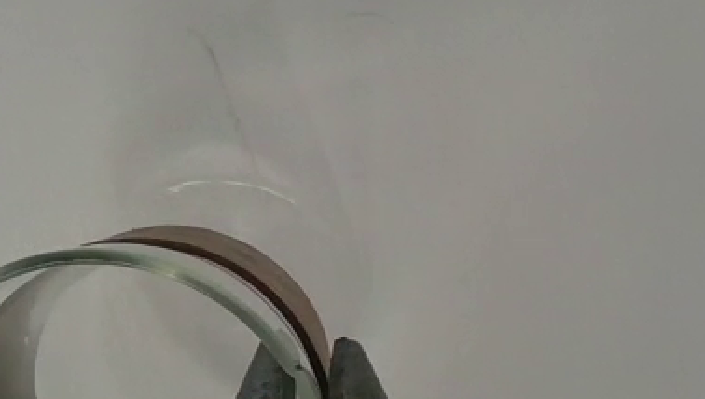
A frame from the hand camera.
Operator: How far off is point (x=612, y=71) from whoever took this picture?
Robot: Approximately 22.5 cm.
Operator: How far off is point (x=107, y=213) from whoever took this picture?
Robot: Approximately 27.7 cm.
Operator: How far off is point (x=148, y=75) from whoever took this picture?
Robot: Approximately 27.0 cm.
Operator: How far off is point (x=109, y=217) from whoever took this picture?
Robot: Approximately 27.7 cm.
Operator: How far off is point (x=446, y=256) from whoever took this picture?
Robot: Approximately 24.1 cm.
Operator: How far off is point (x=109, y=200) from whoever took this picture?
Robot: Approximately 27.7 cm.
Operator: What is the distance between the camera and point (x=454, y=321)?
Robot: Around 24.1 cm.
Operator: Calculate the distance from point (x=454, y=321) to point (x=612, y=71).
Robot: Looks like 8.4 cm.
